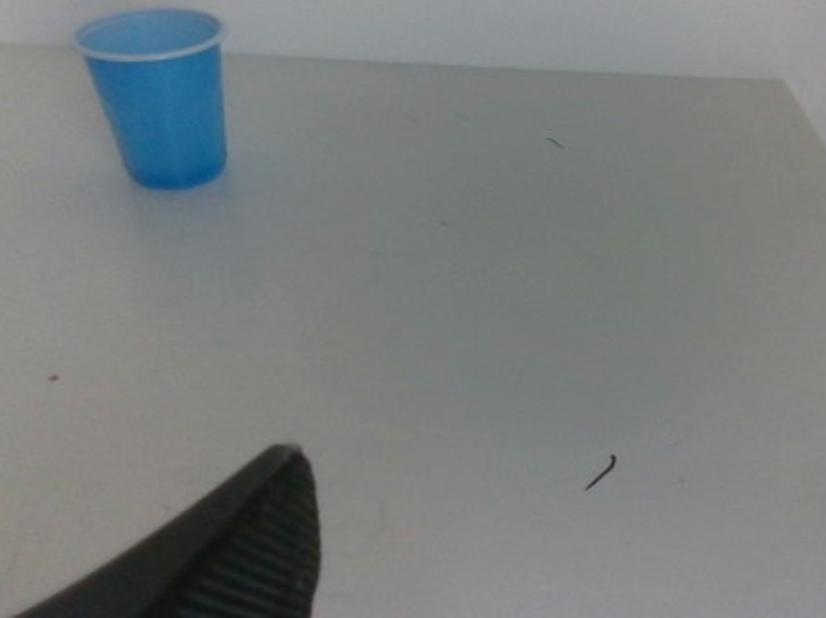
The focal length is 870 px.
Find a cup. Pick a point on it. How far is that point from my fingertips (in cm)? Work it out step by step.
Where the fingertips would meet: at (588, 502), depth ≈ 11.9 cm
Cup: at (148, 48), depth ≈ 45.4 cm
Forward = object depth - fingertip depth = 45.4 - 11.9 = 33.5 cm
Right of the fingertips ≈ -21.0 cm
Down from the fingertips ≈ -14.7 cm
Distance = √(forward² + right² + down²) = √(33.5² + (-21.0)² + (-14.7)²) = 42.2 cm
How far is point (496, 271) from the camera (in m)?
0.417
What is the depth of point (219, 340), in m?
0.362
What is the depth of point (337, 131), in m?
0.532
